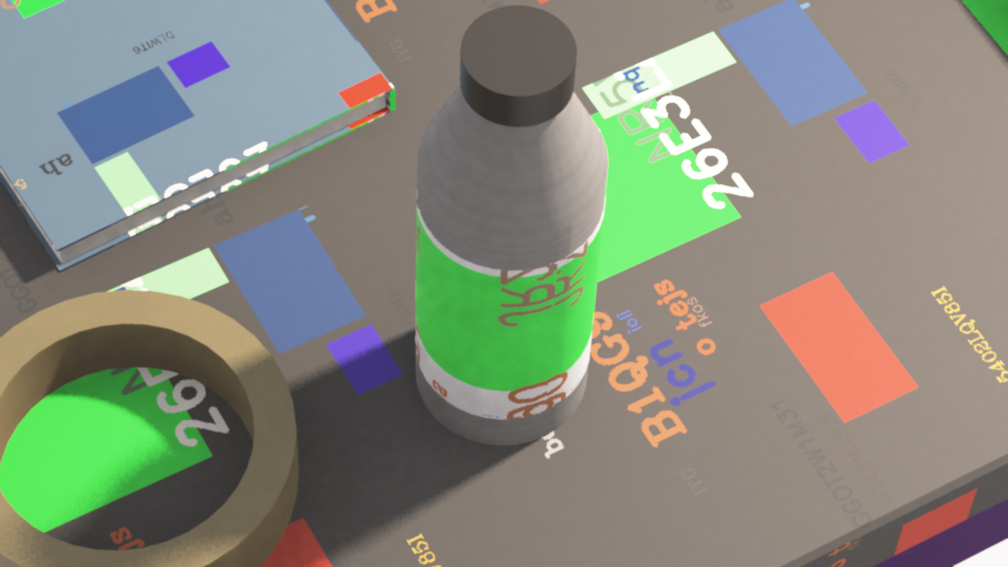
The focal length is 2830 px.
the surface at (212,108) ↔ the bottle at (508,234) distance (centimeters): 17.5
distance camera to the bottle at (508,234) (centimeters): 75.2
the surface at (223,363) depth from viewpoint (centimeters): 83.0
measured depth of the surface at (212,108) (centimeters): 89.5
